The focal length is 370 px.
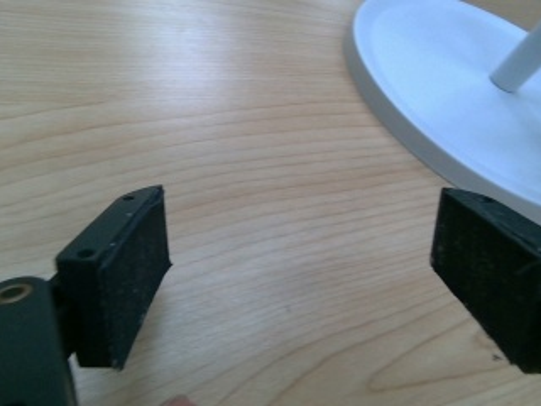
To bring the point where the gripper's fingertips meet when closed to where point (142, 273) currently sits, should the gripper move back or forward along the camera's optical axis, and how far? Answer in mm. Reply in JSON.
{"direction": "back", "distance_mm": 34}

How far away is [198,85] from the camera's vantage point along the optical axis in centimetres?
17.2

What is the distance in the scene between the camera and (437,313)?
137 mm

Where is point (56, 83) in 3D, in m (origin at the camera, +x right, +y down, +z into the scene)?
(-0.088, -0.049, 0.149)

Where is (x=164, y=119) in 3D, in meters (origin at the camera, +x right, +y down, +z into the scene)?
(-0.045, -0.035, 0.154)

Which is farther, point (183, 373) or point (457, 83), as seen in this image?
point (457, 83)

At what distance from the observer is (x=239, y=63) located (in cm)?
18.9

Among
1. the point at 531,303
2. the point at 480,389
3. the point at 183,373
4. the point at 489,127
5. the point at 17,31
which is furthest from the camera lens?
the point at 489,127

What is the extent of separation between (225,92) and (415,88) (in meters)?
0.10

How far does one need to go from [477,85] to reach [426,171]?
0.09m

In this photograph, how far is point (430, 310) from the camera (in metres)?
0.14

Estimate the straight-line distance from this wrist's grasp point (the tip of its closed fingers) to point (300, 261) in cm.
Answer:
2.4

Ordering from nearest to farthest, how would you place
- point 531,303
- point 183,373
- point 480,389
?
point 531,303, point 183,373, point 480,389

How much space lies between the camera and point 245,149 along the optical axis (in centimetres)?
15.7

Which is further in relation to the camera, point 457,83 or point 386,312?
point 457,83

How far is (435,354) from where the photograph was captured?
12.8cm

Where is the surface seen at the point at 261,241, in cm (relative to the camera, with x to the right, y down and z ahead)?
(-0.3, 1.4, 13.4)

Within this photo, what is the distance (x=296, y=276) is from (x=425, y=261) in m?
0.06

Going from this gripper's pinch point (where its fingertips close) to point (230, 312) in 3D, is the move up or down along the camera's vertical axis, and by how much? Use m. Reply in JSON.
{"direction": "down", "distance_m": 0.027}

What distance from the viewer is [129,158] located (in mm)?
138

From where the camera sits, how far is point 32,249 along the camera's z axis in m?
0.11

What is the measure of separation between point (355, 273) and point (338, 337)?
2.6cm

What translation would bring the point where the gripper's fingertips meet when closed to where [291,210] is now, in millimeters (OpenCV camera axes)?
(1, -5, 32)

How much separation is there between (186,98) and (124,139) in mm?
37

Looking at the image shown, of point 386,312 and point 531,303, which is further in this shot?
point 386,312

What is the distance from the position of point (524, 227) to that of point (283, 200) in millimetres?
87

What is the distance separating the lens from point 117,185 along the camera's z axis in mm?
130
